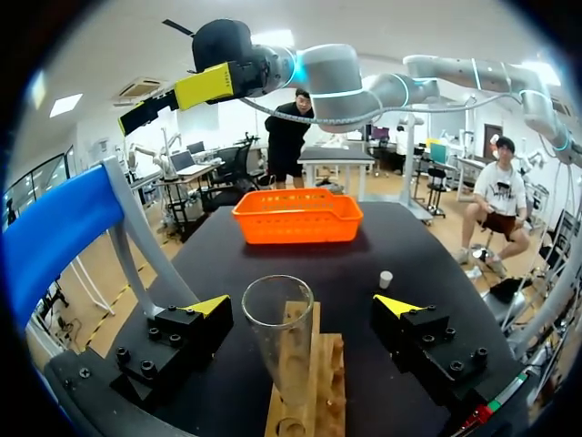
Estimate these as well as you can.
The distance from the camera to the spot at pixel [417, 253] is 0.38 m.
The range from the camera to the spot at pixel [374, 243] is 0.43 m.
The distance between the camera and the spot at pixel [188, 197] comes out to 2.40 m.
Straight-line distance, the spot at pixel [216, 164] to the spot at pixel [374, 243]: 2.09 m.
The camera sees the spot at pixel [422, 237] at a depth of 0.44 m.
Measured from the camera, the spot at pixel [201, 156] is 4.50 m away.
